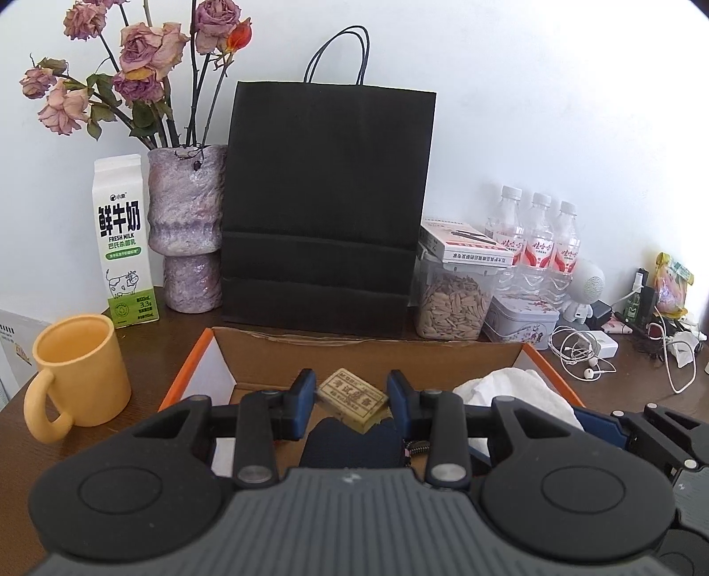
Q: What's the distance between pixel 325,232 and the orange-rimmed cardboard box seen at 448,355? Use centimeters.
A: ~21.0 centimeters.
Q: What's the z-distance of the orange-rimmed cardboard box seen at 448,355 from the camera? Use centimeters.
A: ~31.8 centimeters.
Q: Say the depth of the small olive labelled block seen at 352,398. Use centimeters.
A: ~13.2 centimeters.
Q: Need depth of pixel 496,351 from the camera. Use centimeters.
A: ~32.2 centimeters.
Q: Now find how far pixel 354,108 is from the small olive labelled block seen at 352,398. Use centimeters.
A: ~34.5 centimeters.
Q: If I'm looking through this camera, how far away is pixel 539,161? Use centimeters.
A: ~46.4 centimeters.
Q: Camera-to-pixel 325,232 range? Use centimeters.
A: ~40.8 centimeters.
